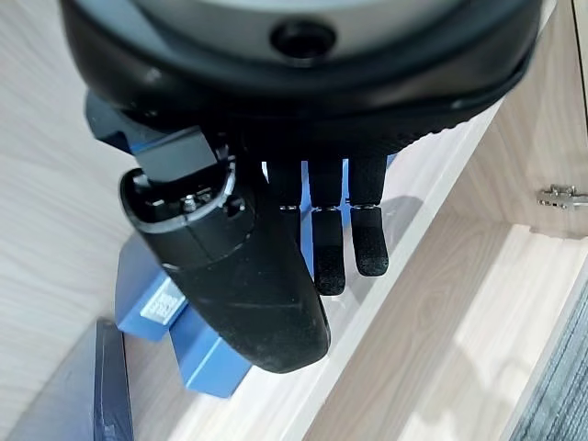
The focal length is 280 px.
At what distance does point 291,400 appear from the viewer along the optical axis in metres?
0.162

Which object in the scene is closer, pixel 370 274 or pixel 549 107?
pixel 370 274

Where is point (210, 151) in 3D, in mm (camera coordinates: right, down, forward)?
(-16, -15, 55)

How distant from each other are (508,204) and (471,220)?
0.078m

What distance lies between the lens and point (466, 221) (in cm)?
50.9

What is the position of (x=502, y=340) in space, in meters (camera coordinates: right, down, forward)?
(0.294, 0.156, 0.395)

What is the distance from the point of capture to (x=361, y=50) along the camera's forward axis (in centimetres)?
4.4

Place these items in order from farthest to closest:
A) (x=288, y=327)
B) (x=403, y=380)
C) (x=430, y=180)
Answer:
(x=403, y=380) > (x=430, y=180) > (x=288, y=327)

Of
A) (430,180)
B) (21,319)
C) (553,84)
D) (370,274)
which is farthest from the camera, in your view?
(21,319)

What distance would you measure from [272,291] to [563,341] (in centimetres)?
47.3

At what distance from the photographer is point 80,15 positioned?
0.040 m

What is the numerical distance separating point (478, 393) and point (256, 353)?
0.439 meters

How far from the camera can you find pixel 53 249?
0.325 meters

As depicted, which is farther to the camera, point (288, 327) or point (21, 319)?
point (21, 319)

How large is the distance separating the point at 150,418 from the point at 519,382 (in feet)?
1.430

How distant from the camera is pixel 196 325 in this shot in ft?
0.645

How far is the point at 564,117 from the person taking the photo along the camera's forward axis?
0.276 metres

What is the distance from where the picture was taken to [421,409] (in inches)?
16.23

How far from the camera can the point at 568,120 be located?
27.8cm

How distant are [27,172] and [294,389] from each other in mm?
344

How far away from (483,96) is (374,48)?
0.094 feet

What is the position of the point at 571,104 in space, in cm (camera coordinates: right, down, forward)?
(26.3, -11.8, 26.3)
